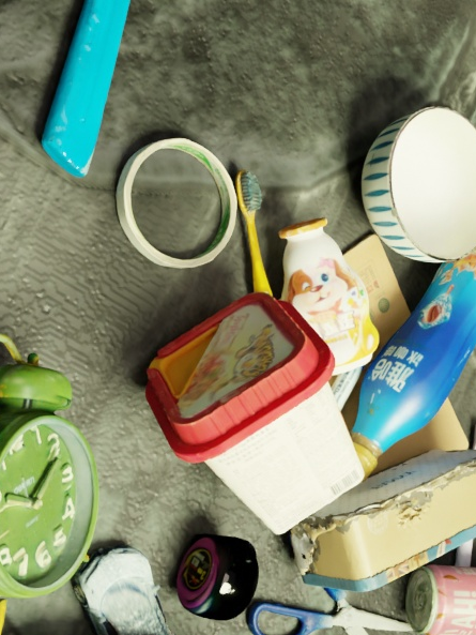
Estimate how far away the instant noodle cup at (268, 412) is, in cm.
65.5
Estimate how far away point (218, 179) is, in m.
0.658
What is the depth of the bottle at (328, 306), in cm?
70.6
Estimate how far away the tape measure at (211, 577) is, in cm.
67.5
